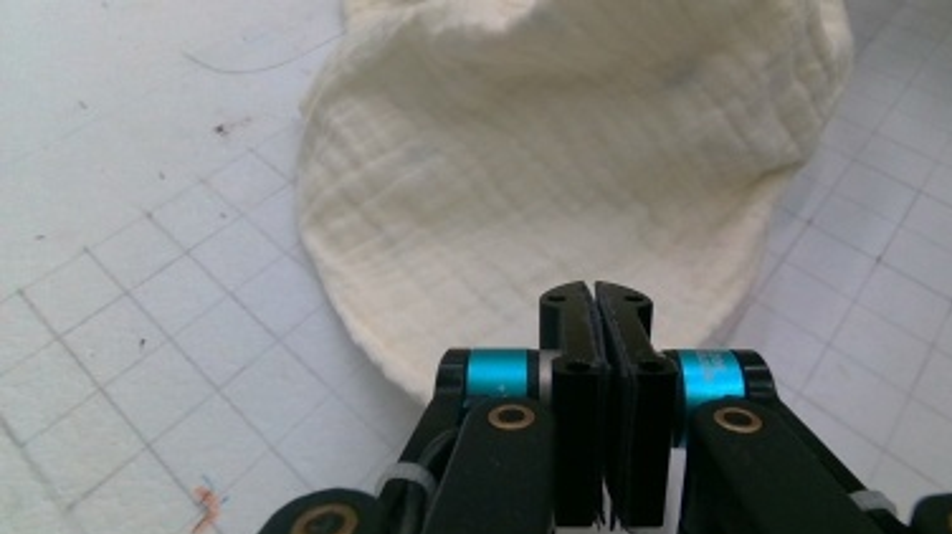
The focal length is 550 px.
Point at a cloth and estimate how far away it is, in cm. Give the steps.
Location: (553, 142)
Opposite edges: (300, 199), (778, 199)
Apparent span = 778 - 300 = 478 px
Actual span ~ 15.6 cm
Depth = focal length * actual span / apparent span = 550 * 15.6 / 478 = 17.9 cm
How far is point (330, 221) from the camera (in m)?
0.171
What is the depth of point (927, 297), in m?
0.166
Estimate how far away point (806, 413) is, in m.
0.145
